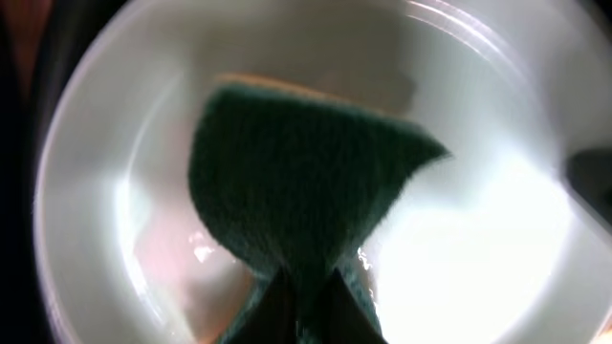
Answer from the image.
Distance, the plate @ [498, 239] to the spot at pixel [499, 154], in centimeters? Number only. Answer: 3.2
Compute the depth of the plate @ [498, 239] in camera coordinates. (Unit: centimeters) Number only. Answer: 11.3
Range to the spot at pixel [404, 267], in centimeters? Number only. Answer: 11.6
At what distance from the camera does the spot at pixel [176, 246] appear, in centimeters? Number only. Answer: 11.1
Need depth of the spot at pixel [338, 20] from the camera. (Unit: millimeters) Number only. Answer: 93
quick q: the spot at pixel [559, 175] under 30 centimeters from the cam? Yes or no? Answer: Yes
